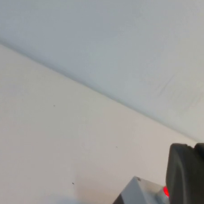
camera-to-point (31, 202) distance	0.318 metres
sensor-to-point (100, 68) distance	0.706 metres
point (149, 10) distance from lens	0.641 metres
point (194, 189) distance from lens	0.081 metres
